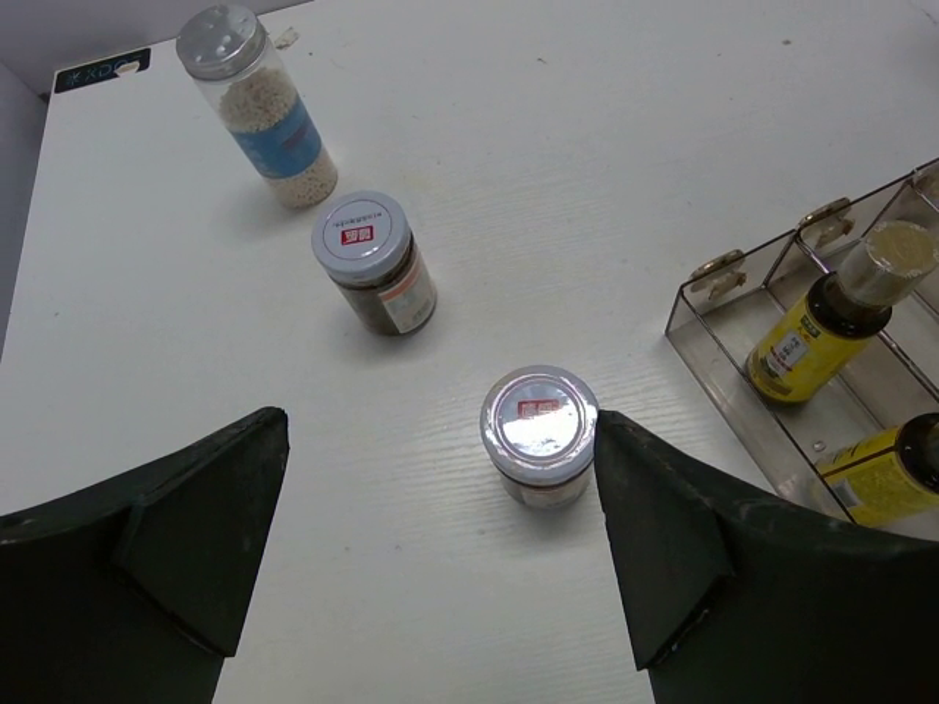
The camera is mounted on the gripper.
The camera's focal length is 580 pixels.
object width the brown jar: 6 cm.
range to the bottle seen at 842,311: 26 cm.
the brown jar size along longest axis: 10 cm.
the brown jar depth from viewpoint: 35 cm.
